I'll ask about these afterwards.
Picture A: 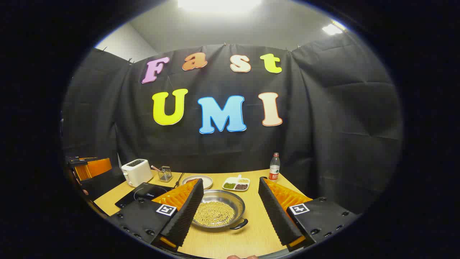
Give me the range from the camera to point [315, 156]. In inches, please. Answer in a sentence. Point [315, 156] is at a depth of 30.1 inches.
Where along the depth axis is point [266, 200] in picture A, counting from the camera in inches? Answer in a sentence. Point [266, 200] in picture A is at a depth of 3.9 inches.
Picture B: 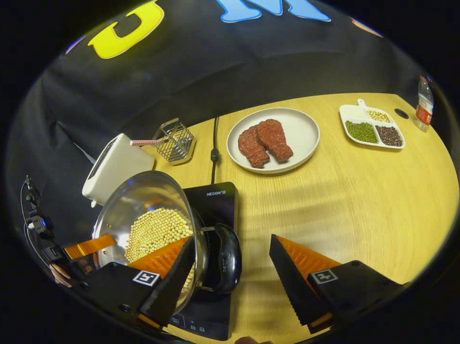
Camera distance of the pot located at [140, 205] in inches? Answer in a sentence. The pot located at [140, 205] sits 10.0 inches from the camera.
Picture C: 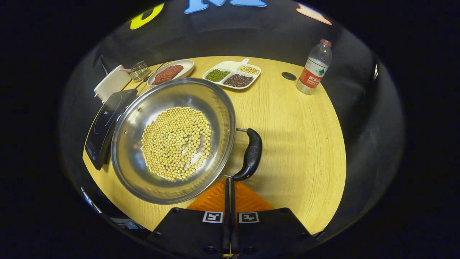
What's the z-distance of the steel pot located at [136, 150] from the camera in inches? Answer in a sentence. The distance from the camera to the steel pot located at [136, 150] is 7.9 inches.
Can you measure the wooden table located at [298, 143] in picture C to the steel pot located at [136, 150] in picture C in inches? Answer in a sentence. The steel pot located at [136, 150] in picture C lies at a distance from the wooden table located at [298, 143] in picture C of about 14.1 inches.
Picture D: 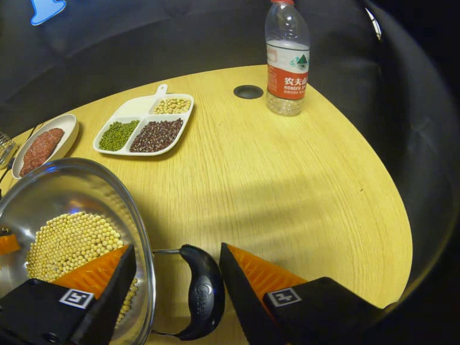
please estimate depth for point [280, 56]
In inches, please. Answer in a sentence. The depth of point [280, 56] is 8.2 inches.
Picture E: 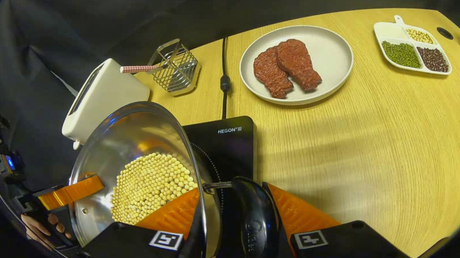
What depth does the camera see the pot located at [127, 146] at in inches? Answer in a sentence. The estimated depth of the pot located at [127, 146] from the camera is 9.2 inches.
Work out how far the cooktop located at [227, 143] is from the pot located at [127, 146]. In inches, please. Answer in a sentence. distance from the cooktop located at [227, 143] to the pot located at [127, 146] is roughly 5.7 inches
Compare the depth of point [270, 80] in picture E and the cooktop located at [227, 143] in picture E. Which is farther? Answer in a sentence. Between point [270, 80] in picture E and the cooktop located at [227, 143] in picture E, the one lying at greater depth is point [270, 80] in picture E.
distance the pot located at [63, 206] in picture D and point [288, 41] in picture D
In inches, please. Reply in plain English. Straight-line distance, the pot located at [63, 206] in picture D to point [288, 41] in picture D: 15.4 inches.
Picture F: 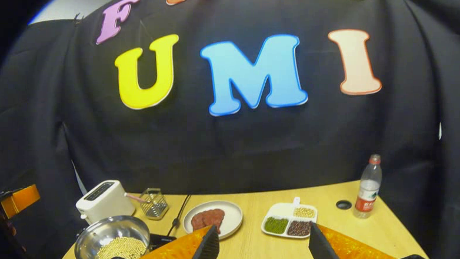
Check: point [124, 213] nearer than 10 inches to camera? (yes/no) no
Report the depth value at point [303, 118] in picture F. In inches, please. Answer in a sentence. The z-distance from the camera to point [303, 118] in picture F is 25.5 inches.
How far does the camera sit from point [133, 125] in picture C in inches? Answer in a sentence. The depth of point [133, 125] in picture C is 8.4 inches.
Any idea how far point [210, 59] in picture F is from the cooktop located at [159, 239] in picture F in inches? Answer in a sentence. The distance of point [210, 59] in picture F from the cooktop located at [159, 239] in picture F is about 27.4 inches.
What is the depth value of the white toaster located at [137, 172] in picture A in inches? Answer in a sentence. The distance from the camera to the white toaster located at [137, 172] in picture A is 20.2 inches.
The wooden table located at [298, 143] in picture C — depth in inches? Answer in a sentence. Looking through the camera, the wooden table located at [298, 143] in picture C is about 8.2 inches away.
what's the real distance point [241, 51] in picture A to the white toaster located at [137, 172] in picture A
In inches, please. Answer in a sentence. Point [241, 51] in picture A and the white toaster located at [137, 172] in picture A are 54.1 inches apart.
